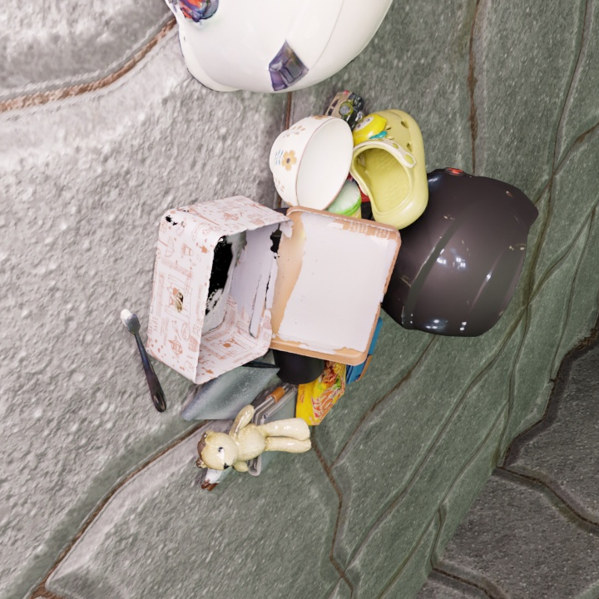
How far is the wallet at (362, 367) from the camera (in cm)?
126.1
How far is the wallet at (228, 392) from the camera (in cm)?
97.1
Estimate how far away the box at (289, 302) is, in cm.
84.3
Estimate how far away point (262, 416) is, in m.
1.094
